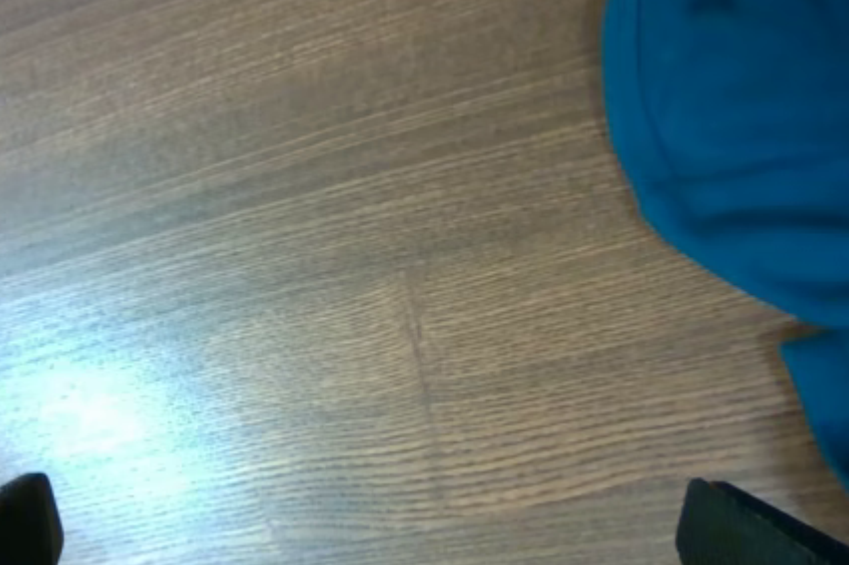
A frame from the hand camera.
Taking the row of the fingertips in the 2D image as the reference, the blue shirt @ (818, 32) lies above it.
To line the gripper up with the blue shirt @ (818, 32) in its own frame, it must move 0.05 metres up.
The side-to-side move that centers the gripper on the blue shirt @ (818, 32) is 0.15 metres right.
